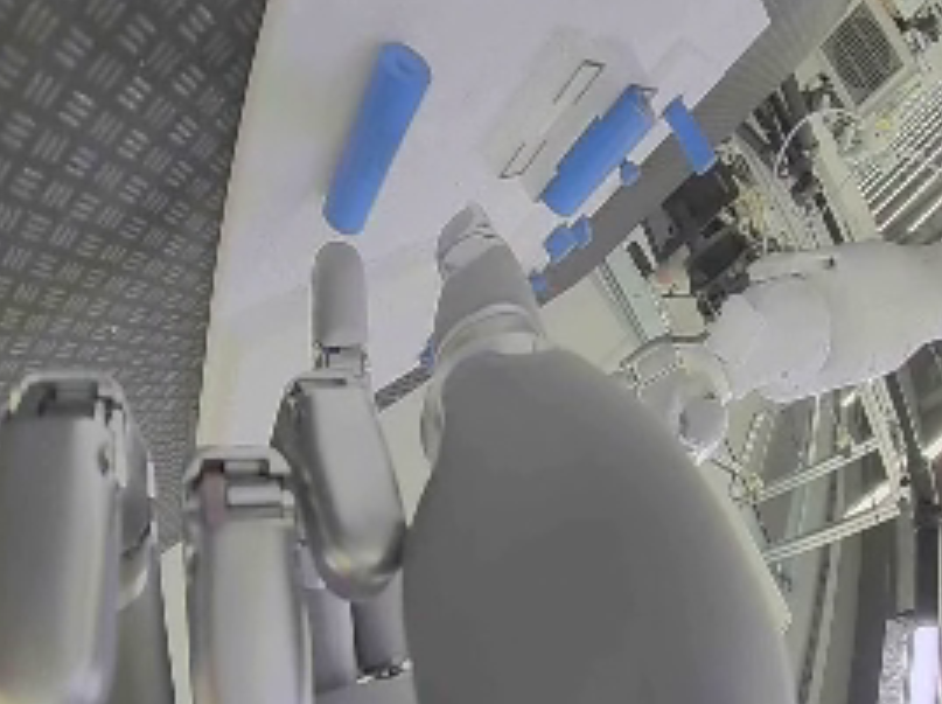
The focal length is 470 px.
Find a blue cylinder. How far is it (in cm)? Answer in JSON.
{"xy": [397, 82], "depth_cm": 10.4}
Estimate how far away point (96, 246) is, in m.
0.102
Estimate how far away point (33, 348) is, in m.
0.108
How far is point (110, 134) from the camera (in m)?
0.082
